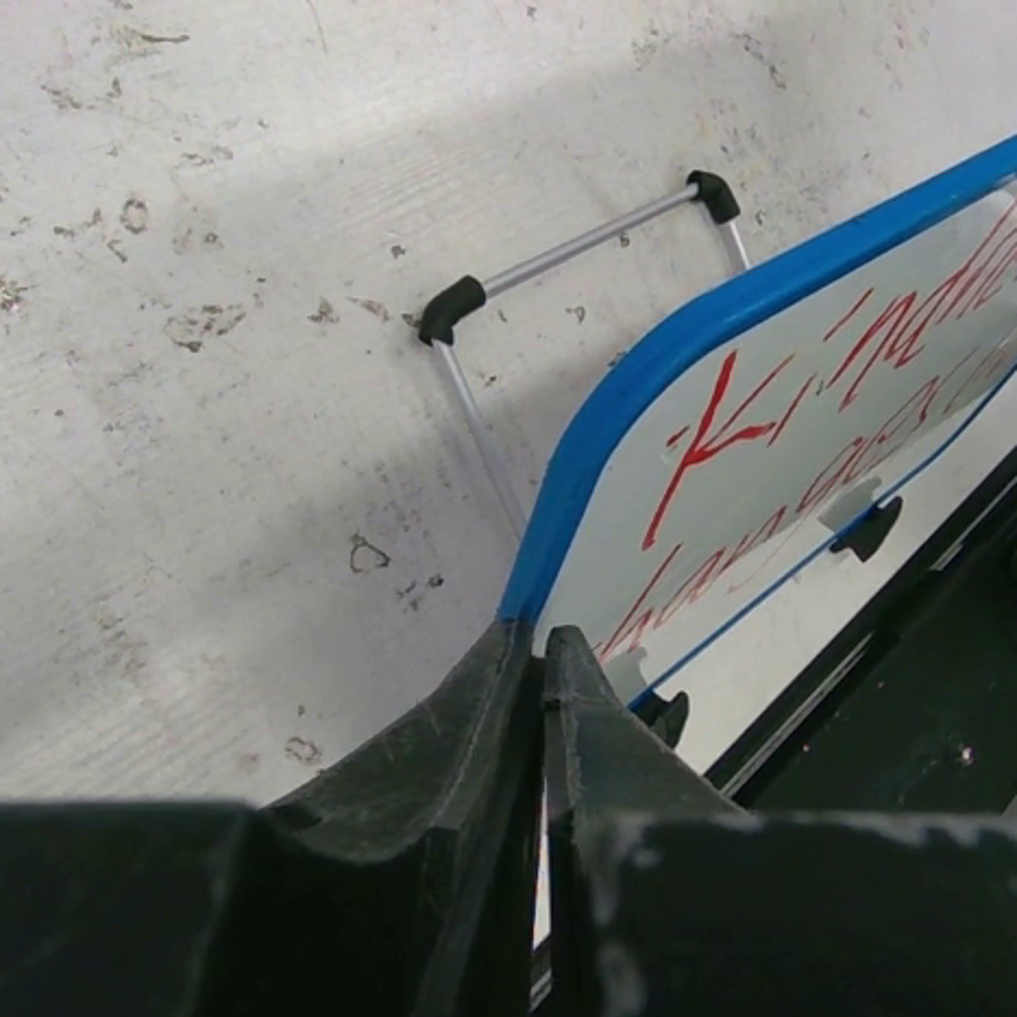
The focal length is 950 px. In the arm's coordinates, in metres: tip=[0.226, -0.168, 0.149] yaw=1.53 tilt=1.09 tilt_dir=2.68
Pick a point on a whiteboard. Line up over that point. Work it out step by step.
Whiteboard: at (728, 386)
Where the gripper would land: (245, 614)
Offset right in the image ≈ 0.009 m
Offset up in the image ≈ 0.037 m
Image right, in the arm's axes = (cos(yaw), sin(yaw)) = (cos(1.53), sin(1.53)) = (0.041, 0.999)
Image up, in the arm's axes = (-sin(yaw), cos(yaw)) = (-0.999, 0.041)
Move = offset right × image right + offset up × image up = 0.009 × (0.041, 0.999) + 0.037 × (-0.999, 0.041) = (-0.037, 0.011) m
Target = tip + move = (0.226, -0.168) + (-0.037, 0.011) = (0.189, -0.157) m
Length of the move = √((-0.037)² + 0.011²) = 0.039 m
Lined up before moving (within 0.02 m)? 0.039 ≥ 0.02, so no
